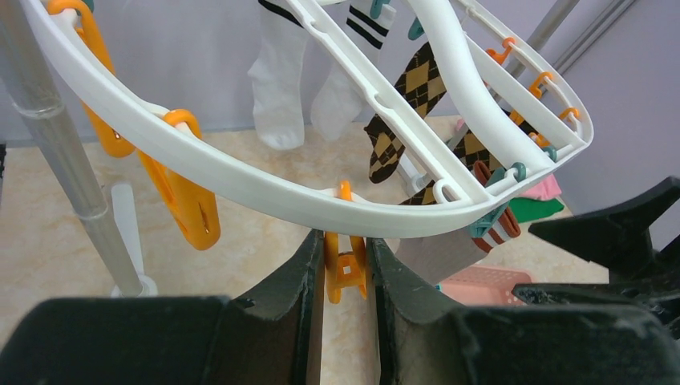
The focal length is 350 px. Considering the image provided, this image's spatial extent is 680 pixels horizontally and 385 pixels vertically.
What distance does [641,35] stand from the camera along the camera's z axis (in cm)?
73.5

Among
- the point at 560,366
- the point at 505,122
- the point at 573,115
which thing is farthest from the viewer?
the point at 573,115

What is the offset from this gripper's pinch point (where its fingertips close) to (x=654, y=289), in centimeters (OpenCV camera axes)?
(21.0, 4.6, 8.3)

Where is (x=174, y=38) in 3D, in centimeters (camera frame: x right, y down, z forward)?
(-26.1, -23.4, 52.3)

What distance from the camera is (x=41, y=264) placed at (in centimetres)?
47.6

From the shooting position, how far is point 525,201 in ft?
2.604

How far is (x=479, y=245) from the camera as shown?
0.999ft

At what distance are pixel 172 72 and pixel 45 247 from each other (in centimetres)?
32.0

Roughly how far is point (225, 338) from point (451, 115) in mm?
951

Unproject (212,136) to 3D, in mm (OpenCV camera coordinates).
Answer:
(-259, -108, 670)

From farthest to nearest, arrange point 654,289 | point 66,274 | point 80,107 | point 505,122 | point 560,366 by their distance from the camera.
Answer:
point 80,107
point 66,274
point 654,289
point 505,122
point 560,366

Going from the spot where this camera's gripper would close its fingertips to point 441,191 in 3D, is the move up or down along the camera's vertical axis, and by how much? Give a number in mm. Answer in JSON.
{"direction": "up", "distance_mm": 20}

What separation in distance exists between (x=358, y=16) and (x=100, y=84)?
43.0 centimetres

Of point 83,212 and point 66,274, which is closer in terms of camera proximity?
point 83,212

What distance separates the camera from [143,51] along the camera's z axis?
0.521 m

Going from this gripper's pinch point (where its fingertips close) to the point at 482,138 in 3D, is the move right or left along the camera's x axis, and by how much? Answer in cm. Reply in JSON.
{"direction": "right", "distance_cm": 8.4}

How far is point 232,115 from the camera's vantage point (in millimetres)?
683

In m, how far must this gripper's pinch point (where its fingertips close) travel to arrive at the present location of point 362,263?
0.017

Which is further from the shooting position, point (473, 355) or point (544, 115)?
point (544, 115)

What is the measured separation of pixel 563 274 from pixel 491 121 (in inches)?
27.24

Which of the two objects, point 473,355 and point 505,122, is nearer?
point 473,355

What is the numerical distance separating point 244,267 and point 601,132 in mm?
873

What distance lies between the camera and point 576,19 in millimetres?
770

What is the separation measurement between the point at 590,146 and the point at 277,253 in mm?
811

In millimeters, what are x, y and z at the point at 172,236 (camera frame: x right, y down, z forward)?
(-276, 69, 548)

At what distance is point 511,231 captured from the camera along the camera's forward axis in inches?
10.65

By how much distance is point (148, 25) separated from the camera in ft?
1.621
